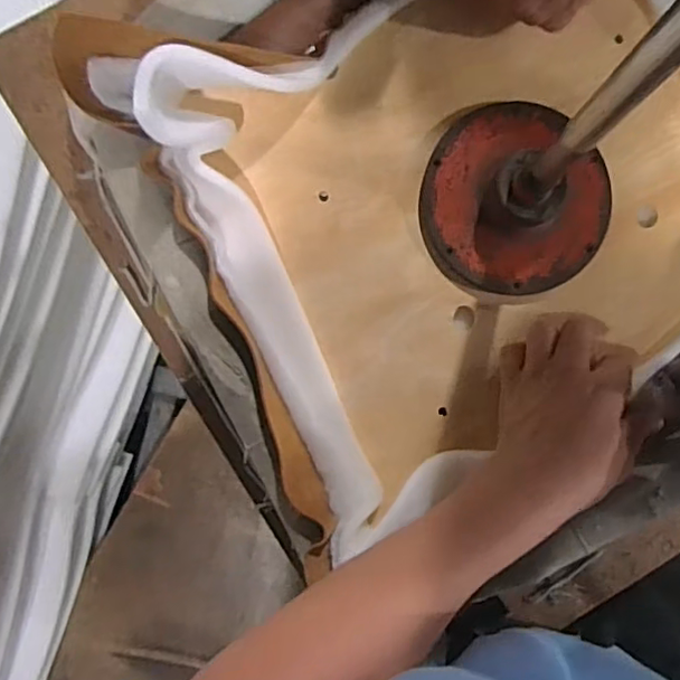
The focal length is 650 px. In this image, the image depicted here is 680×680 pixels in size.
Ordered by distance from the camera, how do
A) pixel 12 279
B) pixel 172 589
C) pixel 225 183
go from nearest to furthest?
pixel 225 183
pixel 12 279
pixel 172 589

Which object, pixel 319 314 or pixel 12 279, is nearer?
pixel 319 314

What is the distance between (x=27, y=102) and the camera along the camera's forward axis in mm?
579

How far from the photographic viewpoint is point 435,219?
1.629 feet

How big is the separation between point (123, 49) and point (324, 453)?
1.007 ft

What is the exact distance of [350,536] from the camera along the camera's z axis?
47.7 centimetres

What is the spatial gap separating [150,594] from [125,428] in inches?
13.37

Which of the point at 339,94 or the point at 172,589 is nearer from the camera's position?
the point at 339,94

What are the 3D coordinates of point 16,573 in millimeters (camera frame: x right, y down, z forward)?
(-513, 384, 1136)

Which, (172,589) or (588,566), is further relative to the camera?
(172,589)

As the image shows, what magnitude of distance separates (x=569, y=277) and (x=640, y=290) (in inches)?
2.42

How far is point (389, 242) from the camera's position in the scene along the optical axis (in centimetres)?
50.7

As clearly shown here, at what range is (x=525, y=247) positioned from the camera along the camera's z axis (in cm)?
49.0

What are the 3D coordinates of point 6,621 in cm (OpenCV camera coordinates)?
(-53.6, 46.8, 114.9)

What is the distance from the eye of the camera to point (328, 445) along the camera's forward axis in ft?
1.641

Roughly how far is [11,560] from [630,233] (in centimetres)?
105.5

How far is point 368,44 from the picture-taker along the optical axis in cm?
50.7

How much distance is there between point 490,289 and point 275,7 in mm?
273

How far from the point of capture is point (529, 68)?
49.1cm

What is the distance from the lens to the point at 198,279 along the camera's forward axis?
50.0 centimetres

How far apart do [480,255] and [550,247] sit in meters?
0.055

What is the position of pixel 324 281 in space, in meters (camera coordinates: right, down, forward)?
(-0.006, -0.044, 0.508)

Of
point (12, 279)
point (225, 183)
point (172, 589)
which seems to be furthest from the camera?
point (172, 589)
